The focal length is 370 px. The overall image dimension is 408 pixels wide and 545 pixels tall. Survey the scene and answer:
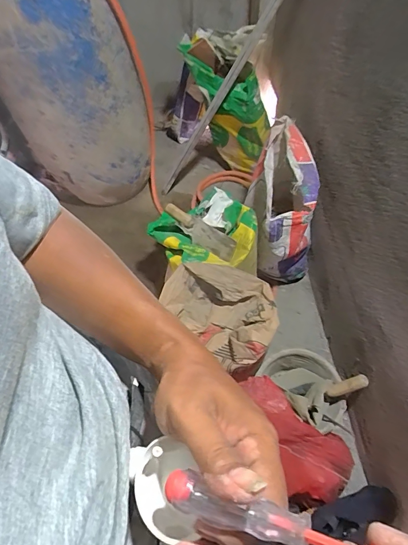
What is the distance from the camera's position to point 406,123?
26.15 inches

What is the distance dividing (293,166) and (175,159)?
88.1cm

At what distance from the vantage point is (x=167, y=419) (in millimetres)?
238

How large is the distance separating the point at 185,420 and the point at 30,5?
3.644ft

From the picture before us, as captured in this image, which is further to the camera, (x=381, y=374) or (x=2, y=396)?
(x=381, y=374)

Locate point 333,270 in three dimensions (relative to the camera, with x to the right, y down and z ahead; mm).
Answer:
(387, -6, 1107)

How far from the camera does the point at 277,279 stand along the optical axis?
54.13 inches

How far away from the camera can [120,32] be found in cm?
110.6

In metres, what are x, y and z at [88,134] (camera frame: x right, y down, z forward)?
(-0.387, -0.462, 1.242)

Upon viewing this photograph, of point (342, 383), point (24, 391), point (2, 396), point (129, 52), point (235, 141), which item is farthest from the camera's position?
point (235, 141)

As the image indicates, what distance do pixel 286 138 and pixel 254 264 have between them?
0.381 metres

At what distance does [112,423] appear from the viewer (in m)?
0.263

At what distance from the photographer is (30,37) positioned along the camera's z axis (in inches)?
38.40

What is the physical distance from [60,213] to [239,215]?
0.806m

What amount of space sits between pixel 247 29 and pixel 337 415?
135.4 cm

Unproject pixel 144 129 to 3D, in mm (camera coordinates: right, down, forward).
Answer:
(-225, -534, 1390)

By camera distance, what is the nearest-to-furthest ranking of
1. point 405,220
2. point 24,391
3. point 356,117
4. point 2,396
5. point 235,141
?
point 2,396 < point 24,391 < point 405,220 < point 356,117 < point 235,141

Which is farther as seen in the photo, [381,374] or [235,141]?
[235,141]

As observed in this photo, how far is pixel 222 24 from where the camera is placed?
1.441m

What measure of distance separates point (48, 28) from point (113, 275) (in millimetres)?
964

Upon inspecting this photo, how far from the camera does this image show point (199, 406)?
23.2 cm

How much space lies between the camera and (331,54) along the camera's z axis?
0.927 meters

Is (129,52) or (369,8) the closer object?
(369,8)
